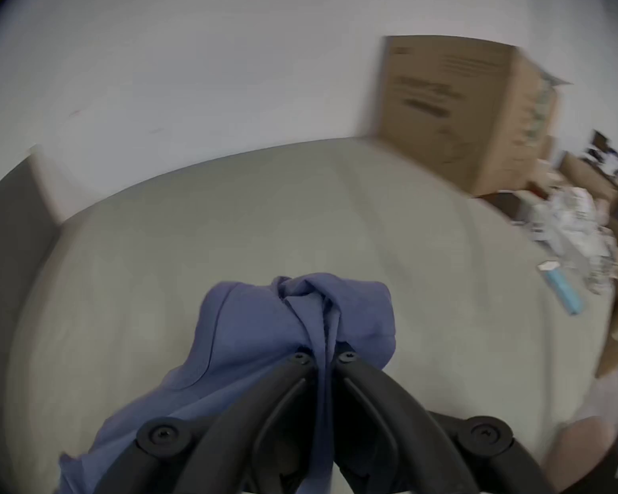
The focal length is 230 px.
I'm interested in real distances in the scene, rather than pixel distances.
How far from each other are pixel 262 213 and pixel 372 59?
2.695ft

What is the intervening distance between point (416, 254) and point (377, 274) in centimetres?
10.1

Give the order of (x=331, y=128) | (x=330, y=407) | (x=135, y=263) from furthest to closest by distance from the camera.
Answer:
(x=331, y=128)
(x=135, y=263)
(x=330, y=407)

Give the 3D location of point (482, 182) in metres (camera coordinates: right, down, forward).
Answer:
(0.514, -0.197, 0.525)

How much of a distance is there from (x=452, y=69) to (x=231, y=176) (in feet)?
2.548

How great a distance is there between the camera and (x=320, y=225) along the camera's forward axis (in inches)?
18.79

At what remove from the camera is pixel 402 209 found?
518 mm

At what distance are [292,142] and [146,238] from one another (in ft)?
2.155

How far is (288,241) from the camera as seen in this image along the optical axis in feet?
1.452

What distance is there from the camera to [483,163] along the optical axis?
485 millimetres

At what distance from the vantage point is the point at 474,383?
22.1cm

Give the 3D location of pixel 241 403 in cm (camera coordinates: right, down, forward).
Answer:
(-2.3, 5.1, 6.2)

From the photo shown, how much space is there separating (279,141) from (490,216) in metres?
0.793

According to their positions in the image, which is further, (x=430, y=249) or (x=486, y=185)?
(x=486, y=185)

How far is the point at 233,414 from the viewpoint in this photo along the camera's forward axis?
5.6cm

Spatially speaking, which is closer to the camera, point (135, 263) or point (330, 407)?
point (330, 407)

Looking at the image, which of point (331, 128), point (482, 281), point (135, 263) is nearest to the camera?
point (482, 281)

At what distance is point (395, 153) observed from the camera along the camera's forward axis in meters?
0.815

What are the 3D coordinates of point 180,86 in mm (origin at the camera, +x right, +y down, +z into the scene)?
(-445, -544, 564)

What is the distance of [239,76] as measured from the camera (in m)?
0.623

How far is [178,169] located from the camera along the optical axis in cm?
75.2

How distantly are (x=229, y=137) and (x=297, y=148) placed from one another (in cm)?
26.8
